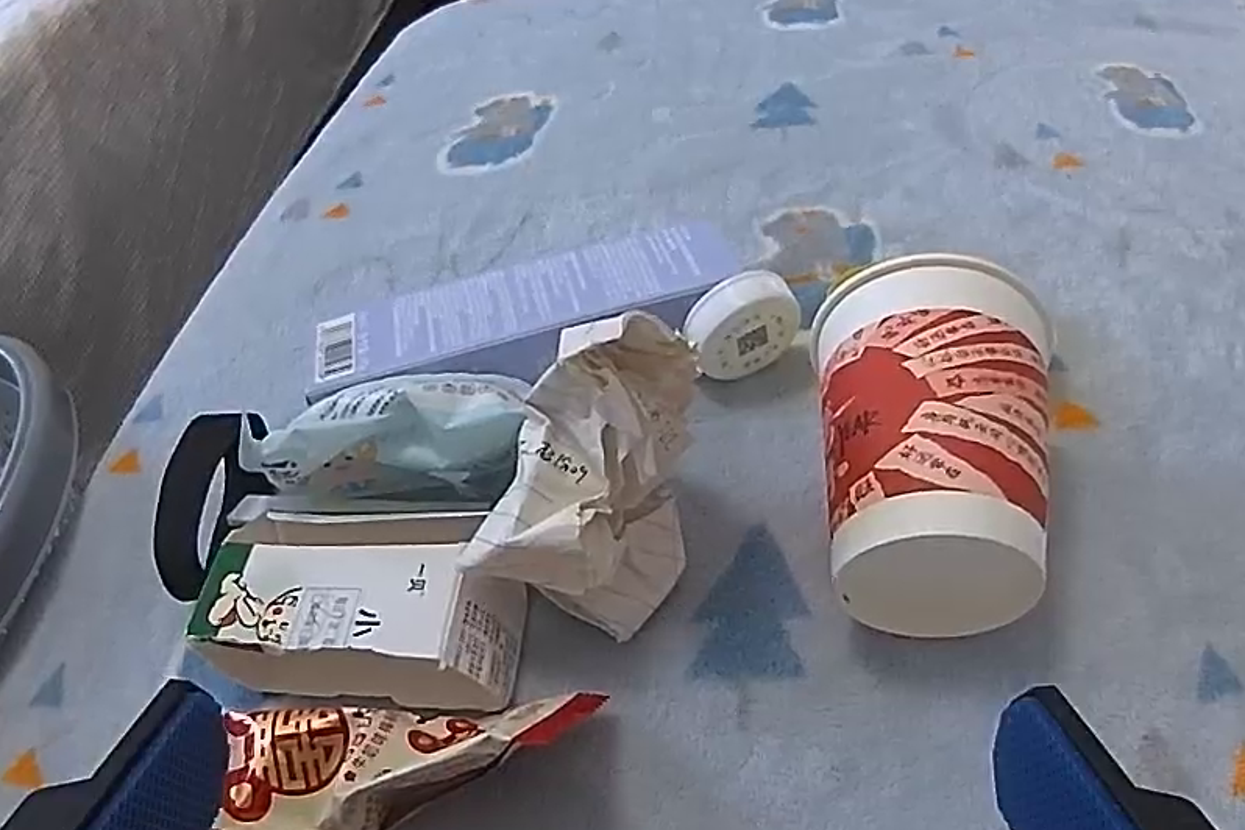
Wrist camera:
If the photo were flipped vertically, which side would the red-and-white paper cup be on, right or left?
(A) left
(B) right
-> B
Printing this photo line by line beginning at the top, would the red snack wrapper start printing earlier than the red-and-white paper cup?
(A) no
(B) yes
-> A
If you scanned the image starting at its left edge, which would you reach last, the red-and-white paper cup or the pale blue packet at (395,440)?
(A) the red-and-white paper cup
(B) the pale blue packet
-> A
